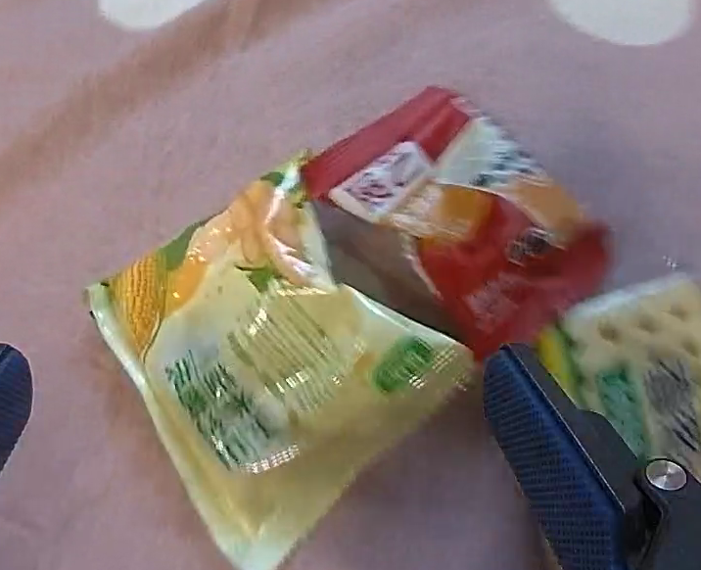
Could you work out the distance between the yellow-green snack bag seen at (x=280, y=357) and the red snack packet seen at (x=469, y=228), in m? 0.060 meters.
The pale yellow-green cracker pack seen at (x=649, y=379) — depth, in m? 0.144 meters.
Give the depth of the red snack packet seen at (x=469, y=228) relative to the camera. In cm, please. 16.0 centimeters.
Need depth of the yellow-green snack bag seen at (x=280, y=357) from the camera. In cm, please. 14.8 centimeters.
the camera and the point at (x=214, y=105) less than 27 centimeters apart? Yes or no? Yes.
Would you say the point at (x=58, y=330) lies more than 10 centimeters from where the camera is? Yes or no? Yes.
